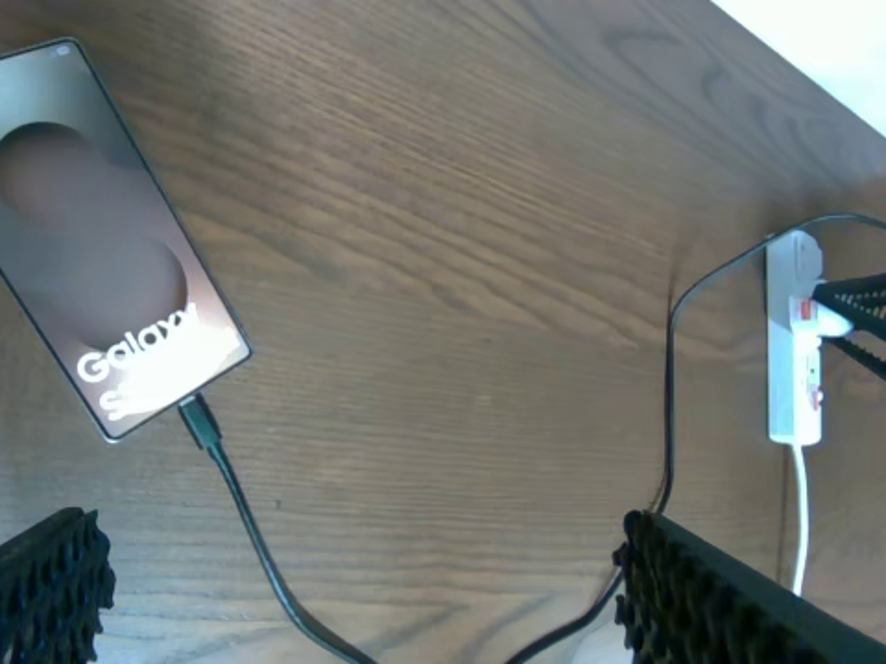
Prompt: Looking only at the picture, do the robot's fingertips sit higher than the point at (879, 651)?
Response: Yes.

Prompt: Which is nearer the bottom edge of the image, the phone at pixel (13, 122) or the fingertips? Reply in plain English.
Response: The fingertips are nearer the bottom of the image than the phone at pixel (13, 122).

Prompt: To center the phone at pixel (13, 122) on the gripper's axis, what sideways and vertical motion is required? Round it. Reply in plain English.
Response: The alignment correction needed for the phone in the end effector's frame is 15 cm to the left and 4 cm up.

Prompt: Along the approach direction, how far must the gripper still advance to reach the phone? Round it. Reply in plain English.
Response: The remaining forward travel before the fingers are even with the phone is 19 cm.

